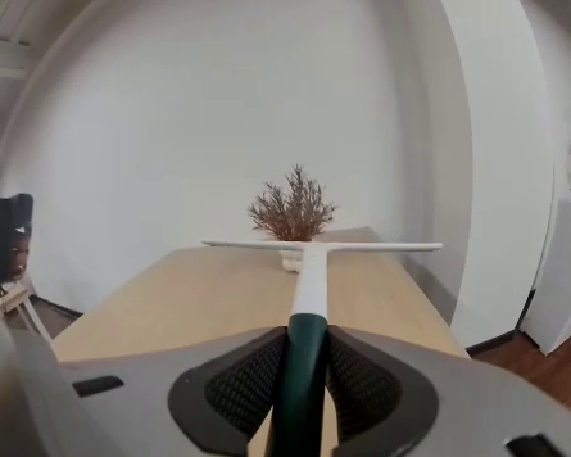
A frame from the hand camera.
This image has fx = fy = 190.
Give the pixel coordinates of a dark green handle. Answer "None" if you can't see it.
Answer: (299,389)
